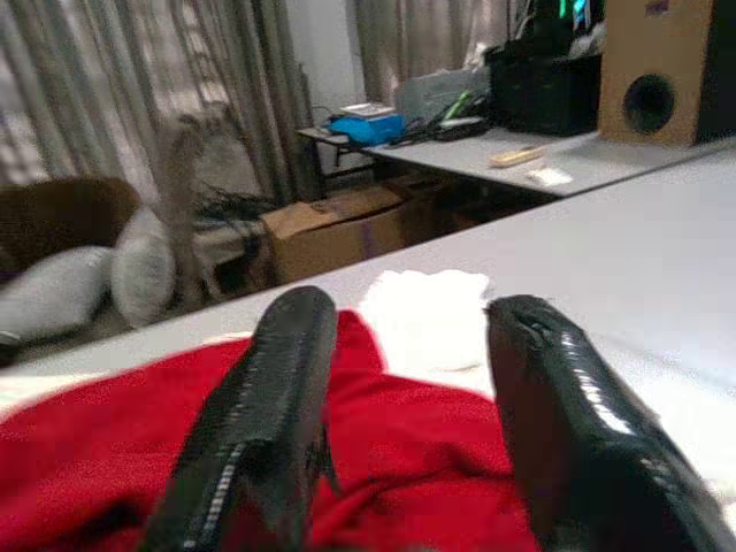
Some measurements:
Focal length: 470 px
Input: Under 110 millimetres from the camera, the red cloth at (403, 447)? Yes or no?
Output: No.
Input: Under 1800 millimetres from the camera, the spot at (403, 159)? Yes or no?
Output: Yes.
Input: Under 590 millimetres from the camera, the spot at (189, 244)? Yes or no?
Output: No.
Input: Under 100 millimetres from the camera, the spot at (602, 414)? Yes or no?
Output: Yes.
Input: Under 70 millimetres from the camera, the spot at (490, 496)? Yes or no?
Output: No.
